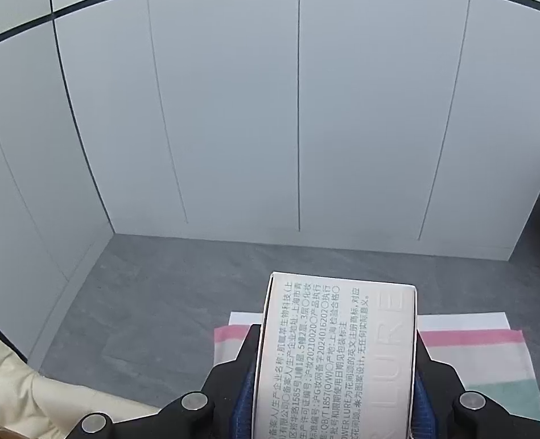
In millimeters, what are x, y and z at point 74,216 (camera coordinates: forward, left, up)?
(1287, 813, 27)

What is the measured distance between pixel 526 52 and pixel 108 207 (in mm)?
1705

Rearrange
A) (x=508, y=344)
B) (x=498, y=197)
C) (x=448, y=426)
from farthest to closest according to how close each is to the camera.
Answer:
(x=498, y=197) > (x=508, y=344) > (x=448, y=426)

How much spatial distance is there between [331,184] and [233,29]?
61.5 centimetres

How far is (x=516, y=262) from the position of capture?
1.224 m

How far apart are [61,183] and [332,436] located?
140.8cm

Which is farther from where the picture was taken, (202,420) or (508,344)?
(508,344)

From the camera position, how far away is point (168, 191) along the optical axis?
1353 mm

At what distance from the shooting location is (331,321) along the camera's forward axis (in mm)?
90

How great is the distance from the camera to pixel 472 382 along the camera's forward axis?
0.465m

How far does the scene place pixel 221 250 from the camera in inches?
56.29

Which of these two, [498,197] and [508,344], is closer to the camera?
[508,344]

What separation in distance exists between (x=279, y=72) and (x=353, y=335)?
39.78 inches

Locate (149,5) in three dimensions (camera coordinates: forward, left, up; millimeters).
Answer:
(901, 403, 664)

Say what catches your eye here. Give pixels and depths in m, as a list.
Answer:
- white cupboard doors (297, 101): 1.030 m

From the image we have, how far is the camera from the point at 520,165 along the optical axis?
971 mm

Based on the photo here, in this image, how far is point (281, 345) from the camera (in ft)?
0.292

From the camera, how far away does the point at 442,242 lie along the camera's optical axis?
125.5 centimetres
